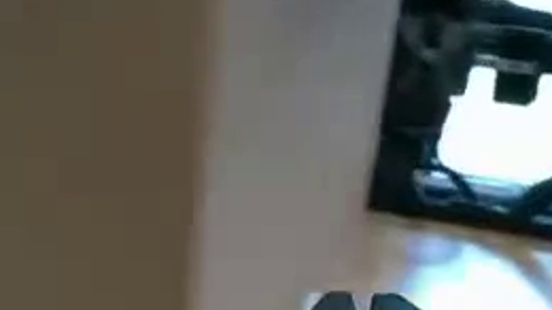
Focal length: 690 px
- Check whether the point at x=402, y=194 lies at a greater depth than the point at x=442, y=35. Reply YES or NO.
- YES
- Tell me how far into the scene the point at x=15, y=124 sits, measured from the camera.
- Close to 0.208 m.
- From where this photo was taken, how far away is the point at x=9, y=143?
- The depth is 0.210 m.
- Is the distance from the camera to the point at x=300, y=32 smaller than the distance from the camera to the point at x=28, y=132? Reply YES or NO.
- NO
- From this vantage point, how far off is the point at x=398, y=102?
- 0.704 m.
- I need the actual distance from the point at x=9, y=143 to the point at x=402, y=194, not the on-screen one.
- Just about 0.554 m.
